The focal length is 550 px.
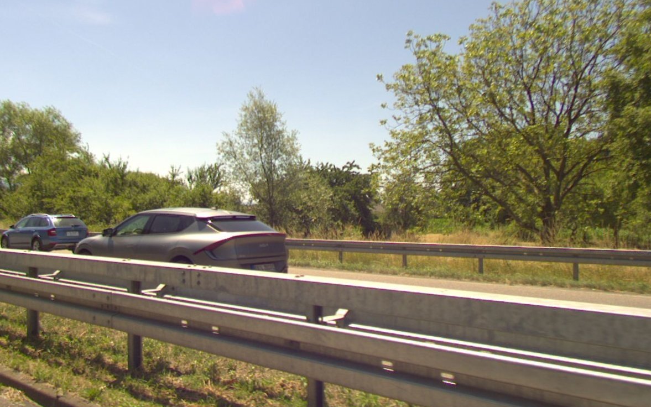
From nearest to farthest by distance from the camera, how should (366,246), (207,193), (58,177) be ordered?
1. (366,246)
2. (207,193)
3. (58,177)

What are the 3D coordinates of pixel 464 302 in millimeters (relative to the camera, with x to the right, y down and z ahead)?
(2342, 1632, 9691)

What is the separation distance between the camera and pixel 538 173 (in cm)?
2324

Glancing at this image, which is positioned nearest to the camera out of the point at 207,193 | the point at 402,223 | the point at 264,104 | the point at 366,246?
the point at 366,246

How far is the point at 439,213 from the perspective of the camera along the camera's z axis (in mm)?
24983

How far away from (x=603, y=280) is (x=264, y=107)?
625 inches

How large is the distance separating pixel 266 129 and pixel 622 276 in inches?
643

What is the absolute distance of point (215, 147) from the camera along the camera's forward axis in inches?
1001

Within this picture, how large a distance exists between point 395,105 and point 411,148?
10.8 ft

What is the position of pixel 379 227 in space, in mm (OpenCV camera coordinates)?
(6001, 2601, 63926)

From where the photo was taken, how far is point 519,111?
21.9 m

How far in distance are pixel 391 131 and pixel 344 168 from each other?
4067 cm

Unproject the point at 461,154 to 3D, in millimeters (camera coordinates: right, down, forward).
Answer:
(5287, -1894, 22478)

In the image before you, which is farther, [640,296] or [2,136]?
[2,136]

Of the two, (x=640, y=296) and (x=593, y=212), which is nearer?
(x=640, y=296)

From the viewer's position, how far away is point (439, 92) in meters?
21.9

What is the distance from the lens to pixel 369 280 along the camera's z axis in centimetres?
695

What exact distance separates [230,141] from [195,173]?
805 cm

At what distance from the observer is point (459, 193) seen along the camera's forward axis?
25778 millimetres

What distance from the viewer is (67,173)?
124 feet

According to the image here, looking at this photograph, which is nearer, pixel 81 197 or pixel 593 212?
pixel 593 212

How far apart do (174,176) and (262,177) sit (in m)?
11.8

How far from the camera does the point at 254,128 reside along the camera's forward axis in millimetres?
24686
